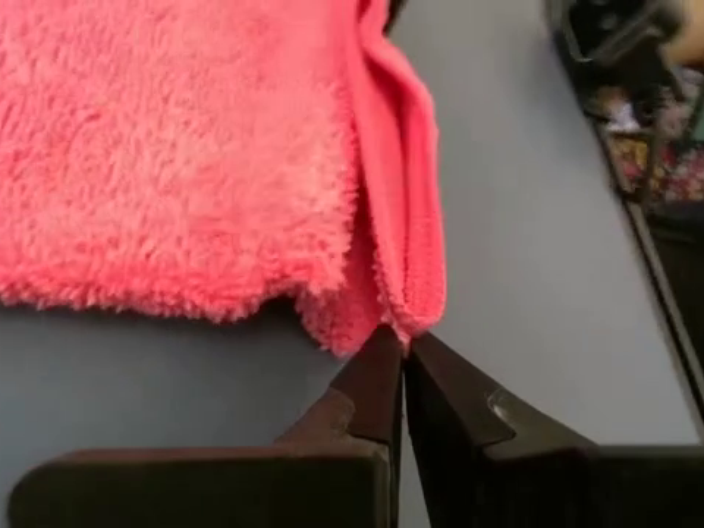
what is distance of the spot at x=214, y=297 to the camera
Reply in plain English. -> Maybe 11.0 cm.
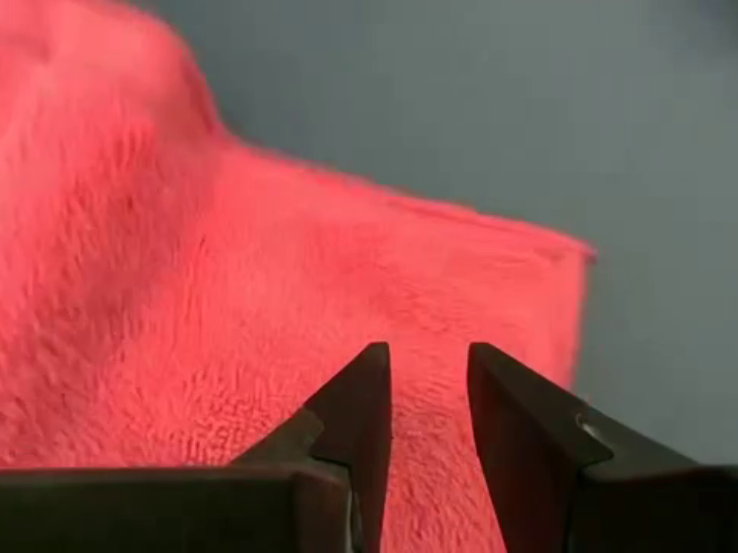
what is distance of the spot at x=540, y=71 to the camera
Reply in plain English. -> Maybe 19.5 cm.
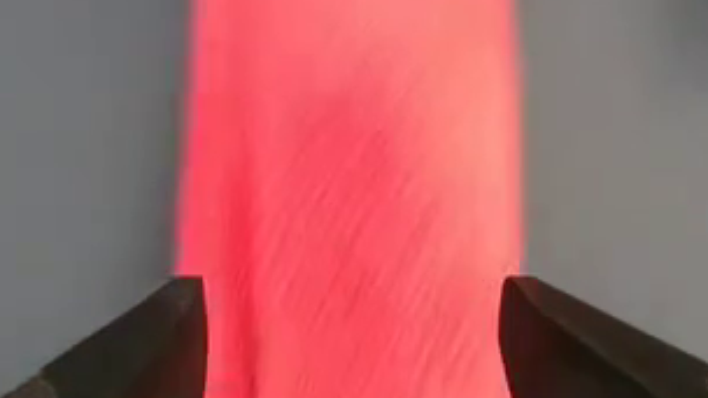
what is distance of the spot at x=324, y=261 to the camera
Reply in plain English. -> Maybe 14.8 cm.
